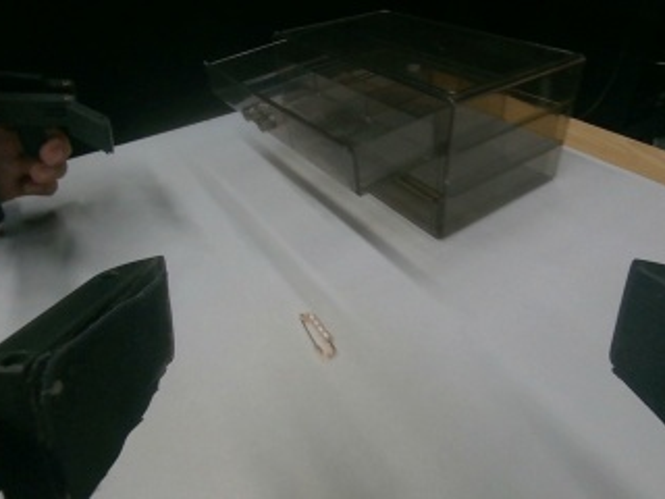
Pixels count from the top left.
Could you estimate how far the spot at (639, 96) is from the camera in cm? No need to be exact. It's 149 cm away.
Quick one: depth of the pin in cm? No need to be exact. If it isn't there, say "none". The pin sits about 27 cm away.
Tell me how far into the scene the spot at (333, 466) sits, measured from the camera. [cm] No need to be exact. It's roughly 21 cm from the lens.
